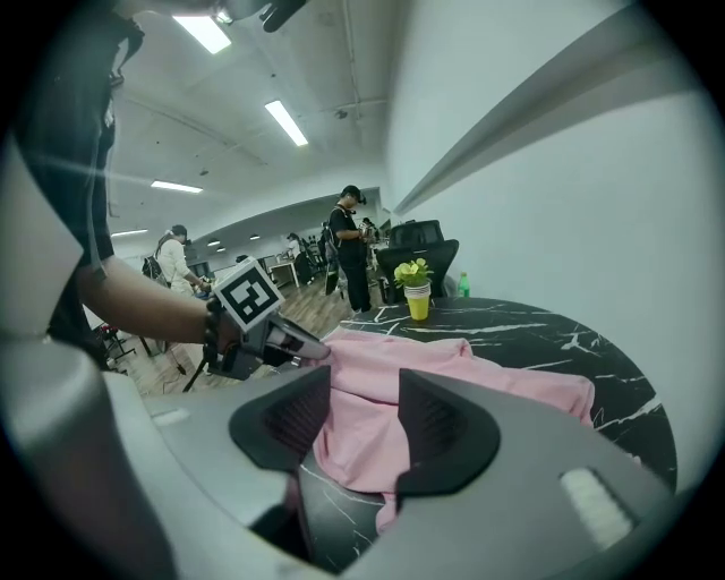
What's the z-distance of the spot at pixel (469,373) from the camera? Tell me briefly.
The spot at pixel (469,373) is at a depth of 226 millimetres.
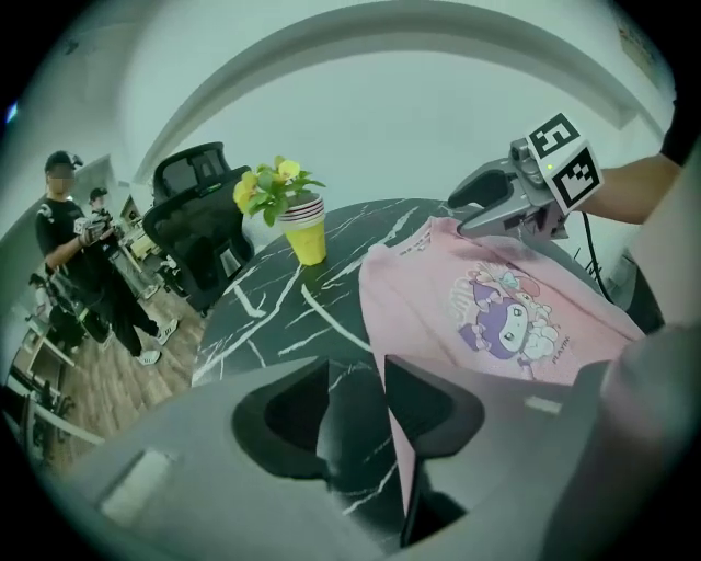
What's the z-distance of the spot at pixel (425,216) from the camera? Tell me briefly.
The spot at pixel (425,216) is at a depth of 398 millimetres.
